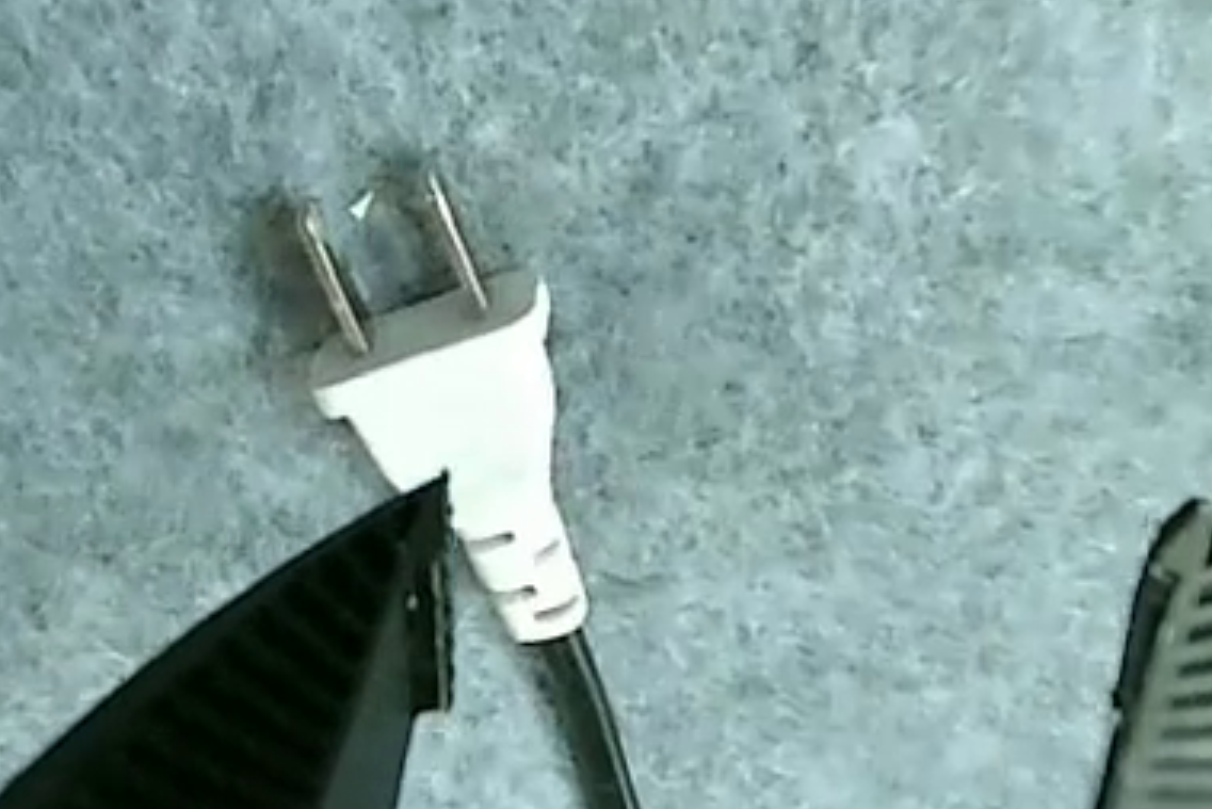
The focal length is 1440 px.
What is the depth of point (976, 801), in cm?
17.5
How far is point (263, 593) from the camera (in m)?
0.110
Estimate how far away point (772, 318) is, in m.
0.147
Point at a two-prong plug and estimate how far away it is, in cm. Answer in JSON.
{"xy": [446, 378], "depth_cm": 14.0}
